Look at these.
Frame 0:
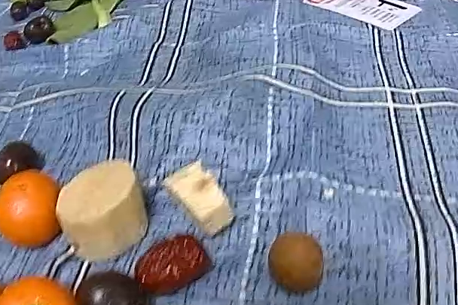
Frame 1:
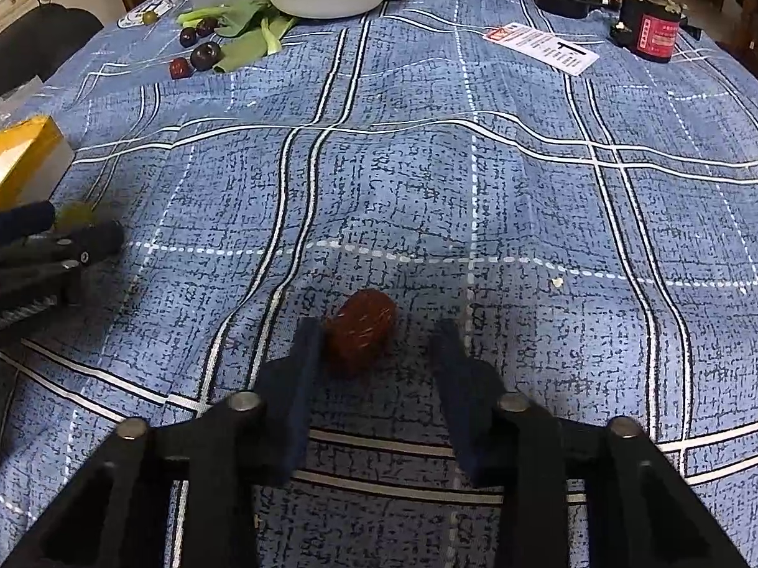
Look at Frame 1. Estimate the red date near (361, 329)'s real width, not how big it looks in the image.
Roughly 20 mm

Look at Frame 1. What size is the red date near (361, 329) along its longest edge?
Roughly 30 mm

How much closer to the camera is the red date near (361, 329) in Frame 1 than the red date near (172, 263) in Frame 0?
57 mm

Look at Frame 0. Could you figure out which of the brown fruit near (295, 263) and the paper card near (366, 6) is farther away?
The paper card

